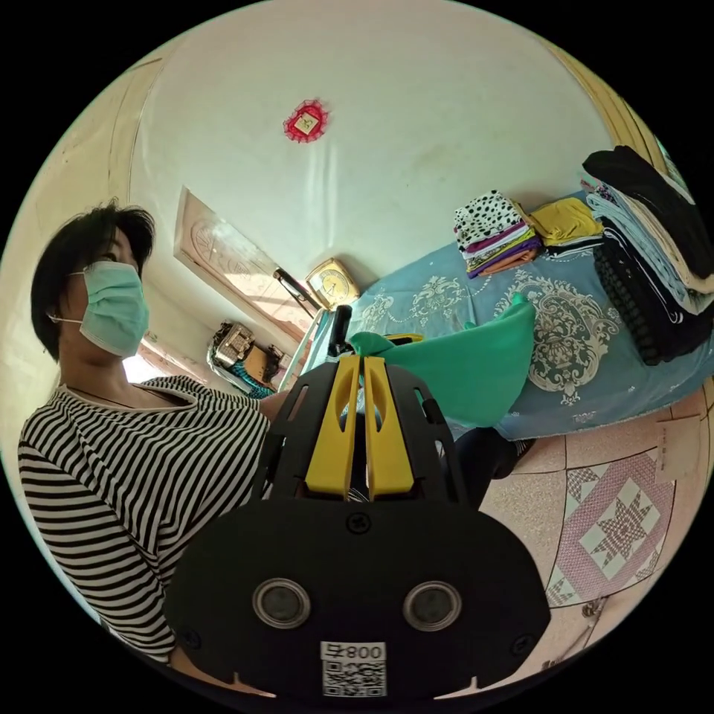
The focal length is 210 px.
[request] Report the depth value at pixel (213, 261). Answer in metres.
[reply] 1.733 m.
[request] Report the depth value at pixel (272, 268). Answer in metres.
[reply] 1.631 m.
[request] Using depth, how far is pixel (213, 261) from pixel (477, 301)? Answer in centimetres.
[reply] 237.2 cm.
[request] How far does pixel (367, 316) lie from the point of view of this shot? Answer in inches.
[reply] 47.9 in.
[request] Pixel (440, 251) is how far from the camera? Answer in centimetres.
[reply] 104.8 cm.
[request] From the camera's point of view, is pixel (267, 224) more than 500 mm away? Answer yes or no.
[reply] Yes.
